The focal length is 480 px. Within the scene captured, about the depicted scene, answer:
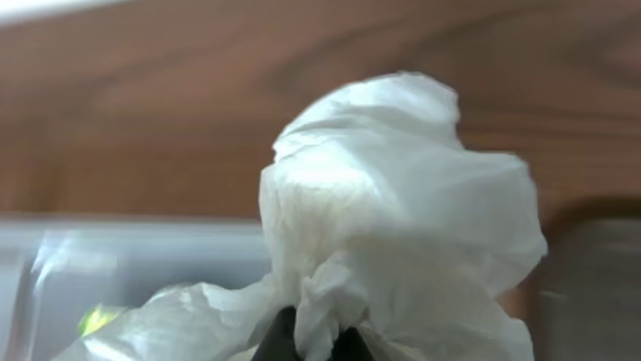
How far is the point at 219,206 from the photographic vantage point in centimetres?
34.2

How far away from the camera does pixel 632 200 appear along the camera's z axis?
0.869 feet

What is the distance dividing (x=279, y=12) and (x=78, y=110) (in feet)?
0.65

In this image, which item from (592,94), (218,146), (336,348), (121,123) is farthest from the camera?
(121,123)

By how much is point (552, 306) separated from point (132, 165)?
30.9 centimetres

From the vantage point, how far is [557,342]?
259 mm

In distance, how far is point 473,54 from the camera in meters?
0.31

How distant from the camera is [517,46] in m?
0.30

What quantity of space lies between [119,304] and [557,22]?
35.2 cm

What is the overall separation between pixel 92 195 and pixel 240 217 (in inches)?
5.40

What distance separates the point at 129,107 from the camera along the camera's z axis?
0.39 meters

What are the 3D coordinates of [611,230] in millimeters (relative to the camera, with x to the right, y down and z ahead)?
(160, 27, 265)

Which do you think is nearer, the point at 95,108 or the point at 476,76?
the point at 476,76

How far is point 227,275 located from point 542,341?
195 millimetres

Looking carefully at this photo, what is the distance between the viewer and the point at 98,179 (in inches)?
15.03

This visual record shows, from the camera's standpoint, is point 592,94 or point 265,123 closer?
point 592,94

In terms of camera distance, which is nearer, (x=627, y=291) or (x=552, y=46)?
(x=627, y=291)

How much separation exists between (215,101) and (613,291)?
28.7 cm

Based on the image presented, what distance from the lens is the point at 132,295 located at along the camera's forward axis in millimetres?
338

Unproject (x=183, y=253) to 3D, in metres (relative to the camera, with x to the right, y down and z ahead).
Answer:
(-0.098, 0.052, 0.336)

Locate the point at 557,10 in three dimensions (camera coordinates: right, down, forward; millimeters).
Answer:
(149, -107, 299)

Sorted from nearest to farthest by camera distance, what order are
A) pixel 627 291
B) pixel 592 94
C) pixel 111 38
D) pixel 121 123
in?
pixel 627 291 → pixel 592 94 → pixel 121 123 → pixel 111 38

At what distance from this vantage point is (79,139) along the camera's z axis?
0.40m
